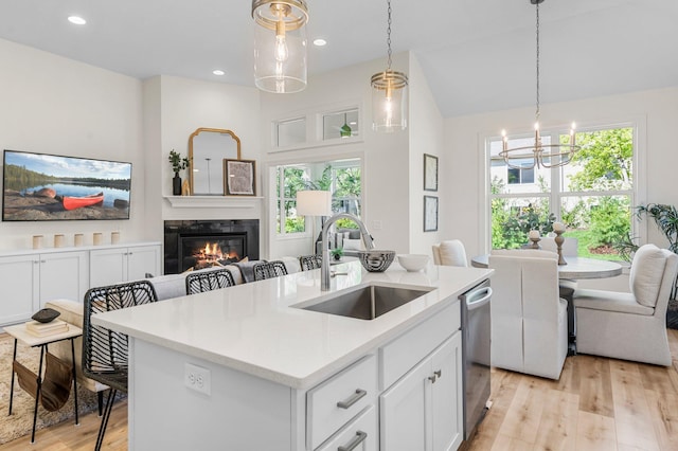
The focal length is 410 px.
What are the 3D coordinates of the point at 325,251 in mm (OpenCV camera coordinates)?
(-65, 127, 1979)

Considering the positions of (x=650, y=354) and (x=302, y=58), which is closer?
(x=302, y=58)

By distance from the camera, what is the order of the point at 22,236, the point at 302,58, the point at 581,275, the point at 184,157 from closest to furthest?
the point at 302,58
the point at 581,275
the point at 22,236
the point at 184,157

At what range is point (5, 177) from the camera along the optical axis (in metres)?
4.53

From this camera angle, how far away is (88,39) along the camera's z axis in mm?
4648

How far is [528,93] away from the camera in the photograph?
5.30 meters

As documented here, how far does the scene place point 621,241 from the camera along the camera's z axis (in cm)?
493

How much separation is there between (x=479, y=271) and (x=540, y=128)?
12.0ft

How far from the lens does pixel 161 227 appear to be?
18.8 ft

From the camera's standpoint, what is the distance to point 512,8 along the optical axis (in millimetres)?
3992

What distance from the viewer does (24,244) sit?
4.78 m

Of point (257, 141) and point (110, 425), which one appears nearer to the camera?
point (110, 425)

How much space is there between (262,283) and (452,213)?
14.7ft

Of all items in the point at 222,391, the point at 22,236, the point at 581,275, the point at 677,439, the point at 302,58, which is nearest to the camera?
the point at 222,391

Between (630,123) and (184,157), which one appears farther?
(184,157)

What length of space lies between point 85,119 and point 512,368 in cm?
577

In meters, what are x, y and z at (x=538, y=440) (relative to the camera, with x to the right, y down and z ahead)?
(1.12, 1.21, 2.28)

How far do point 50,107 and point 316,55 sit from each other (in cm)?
334

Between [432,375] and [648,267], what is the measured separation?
267cm

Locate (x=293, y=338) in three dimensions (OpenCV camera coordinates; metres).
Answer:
(-0.14, 0.34, 1.22)

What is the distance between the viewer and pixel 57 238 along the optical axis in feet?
16.0

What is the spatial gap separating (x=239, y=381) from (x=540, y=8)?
4.50 metres

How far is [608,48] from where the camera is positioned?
4500 millimetres
